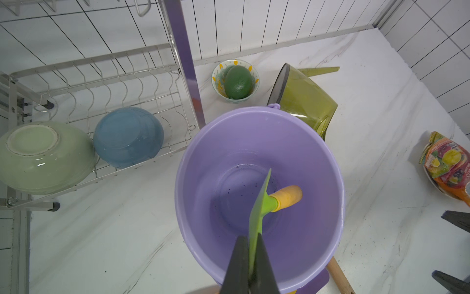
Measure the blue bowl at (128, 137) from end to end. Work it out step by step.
Actual span ≈ 9.6 cm
Edge pixels: (118, 109), (137, 163)
Span in the image = √((137 − 118)² + (163 − 109)²) = 57 px
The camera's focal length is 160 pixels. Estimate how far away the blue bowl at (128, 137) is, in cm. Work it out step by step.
Depth = focal length × actual span ÷ span in the image = 160 × 9.6 ÷ 57 = 26.9 cm
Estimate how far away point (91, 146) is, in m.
0.291
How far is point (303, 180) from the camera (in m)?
0.268
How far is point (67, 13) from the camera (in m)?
0.310
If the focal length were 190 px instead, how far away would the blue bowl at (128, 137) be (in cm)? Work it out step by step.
Depth = focal length × actual span ÷ span in the image = 190 × 9.6 ÷ 57 = 32.0 cm
